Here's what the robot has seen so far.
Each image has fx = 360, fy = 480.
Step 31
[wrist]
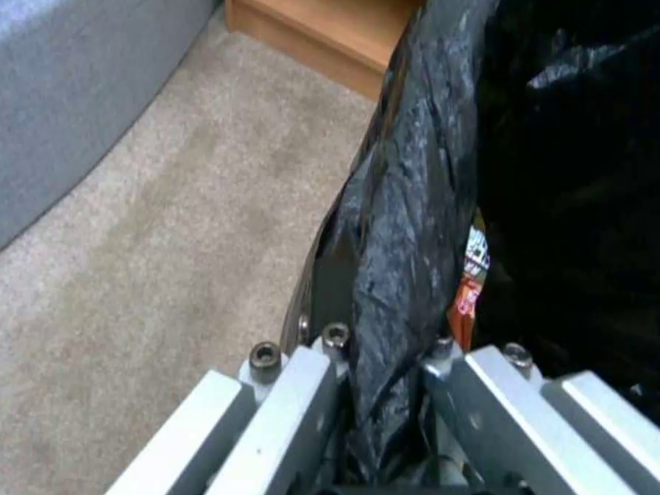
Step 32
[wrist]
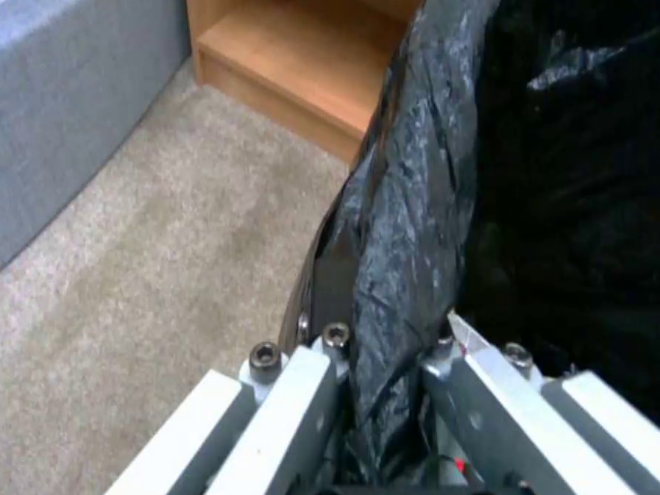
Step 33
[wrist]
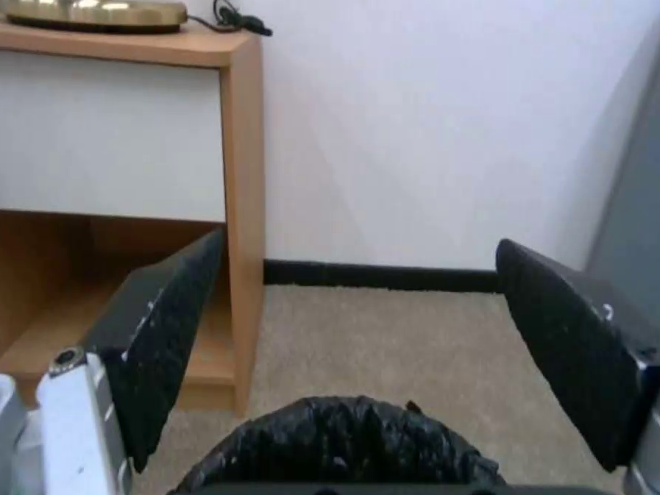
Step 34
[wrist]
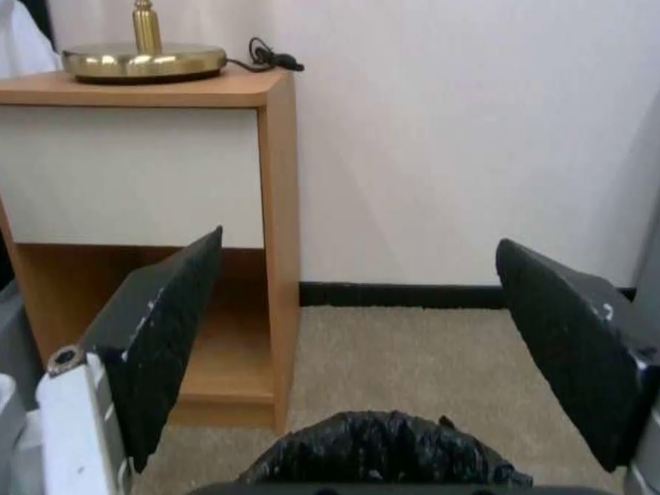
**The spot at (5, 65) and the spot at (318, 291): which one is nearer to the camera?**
the spot at (5, 65)

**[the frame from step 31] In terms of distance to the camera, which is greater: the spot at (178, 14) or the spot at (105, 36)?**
the spot at (178, 14)

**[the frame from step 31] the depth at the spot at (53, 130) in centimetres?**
43.4 cm

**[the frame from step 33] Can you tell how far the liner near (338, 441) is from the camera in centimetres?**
29.5 cm

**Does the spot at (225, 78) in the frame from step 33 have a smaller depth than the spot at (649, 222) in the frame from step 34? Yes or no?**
yes

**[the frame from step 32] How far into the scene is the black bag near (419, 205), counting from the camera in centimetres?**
10.1 cm

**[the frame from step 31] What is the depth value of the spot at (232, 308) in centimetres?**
45.0 cm

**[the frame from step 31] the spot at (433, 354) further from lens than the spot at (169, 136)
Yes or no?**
no

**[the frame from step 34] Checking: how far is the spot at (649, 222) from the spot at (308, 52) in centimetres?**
83.4 cm

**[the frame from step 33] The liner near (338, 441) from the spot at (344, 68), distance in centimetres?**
59.0 cm

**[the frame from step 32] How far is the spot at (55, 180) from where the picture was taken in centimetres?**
45.3 cm

